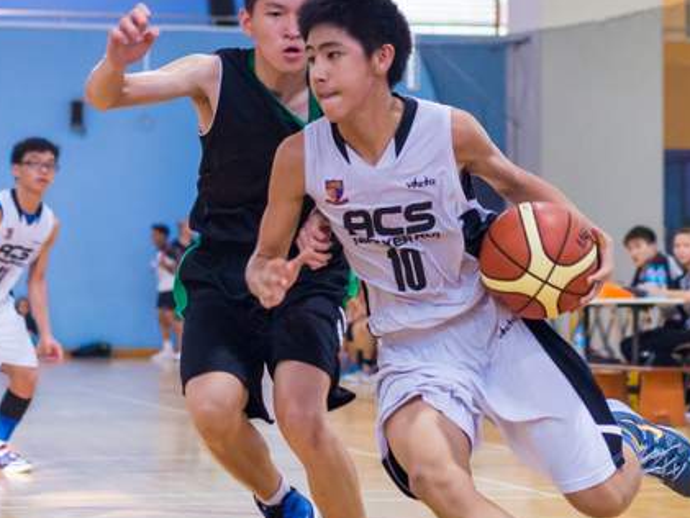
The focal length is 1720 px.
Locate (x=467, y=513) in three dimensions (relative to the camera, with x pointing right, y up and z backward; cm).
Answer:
(25, -51, -343)

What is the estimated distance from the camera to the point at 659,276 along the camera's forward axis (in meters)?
11.0

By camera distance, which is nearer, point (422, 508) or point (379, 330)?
point (379, 330)

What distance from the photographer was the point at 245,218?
13.8 feet

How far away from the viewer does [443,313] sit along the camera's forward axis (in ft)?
12.2

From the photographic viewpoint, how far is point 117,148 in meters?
21.2

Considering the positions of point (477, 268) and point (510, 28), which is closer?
point (477, 268)

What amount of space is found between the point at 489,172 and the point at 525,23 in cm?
1328

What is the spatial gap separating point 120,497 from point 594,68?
31.3 feet

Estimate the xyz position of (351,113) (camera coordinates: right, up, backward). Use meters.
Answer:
(0.01, 0.31, -3.63)

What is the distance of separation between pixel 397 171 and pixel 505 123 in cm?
1253

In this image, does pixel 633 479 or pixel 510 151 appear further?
pixel 510 151

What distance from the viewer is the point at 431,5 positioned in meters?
23.9

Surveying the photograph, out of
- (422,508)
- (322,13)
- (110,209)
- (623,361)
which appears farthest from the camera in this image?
(110,209)

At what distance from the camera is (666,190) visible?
15690 mm

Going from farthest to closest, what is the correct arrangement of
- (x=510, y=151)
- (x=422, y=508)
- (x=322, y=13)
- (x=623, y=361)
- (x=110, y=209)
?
(x=110, y=209) → (x=510, y=151) → (x=623, y=361) → (x=422, y=508) → (x=322, y=13)

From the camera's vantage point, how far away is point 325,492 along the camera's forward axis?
3.93 m

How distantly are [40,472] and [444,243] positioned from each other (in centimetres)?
447

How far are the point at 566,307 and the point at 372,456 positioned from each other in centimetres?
507

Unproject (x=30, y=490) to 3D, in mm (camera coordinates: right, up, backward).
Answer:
(-1288, -949, -7031)

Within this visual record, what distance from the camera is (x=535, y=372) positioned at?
11.9 ft

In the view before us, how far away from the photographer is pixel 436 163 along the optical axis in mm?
3653

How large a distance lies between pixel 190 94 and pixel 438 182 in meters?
0.83
